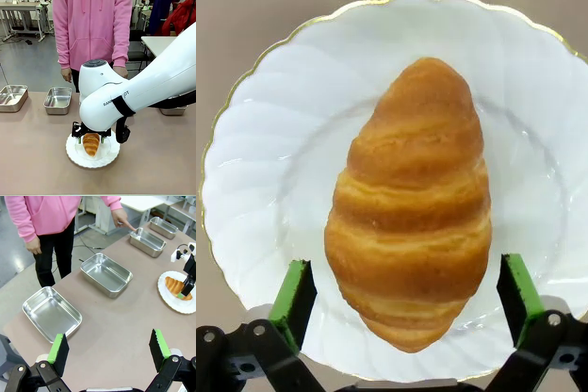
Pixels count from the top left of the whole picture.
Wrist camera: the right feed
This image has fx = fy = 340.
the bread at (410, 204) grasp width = 0.062 metres
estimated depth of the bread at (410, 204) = 0.115 metres
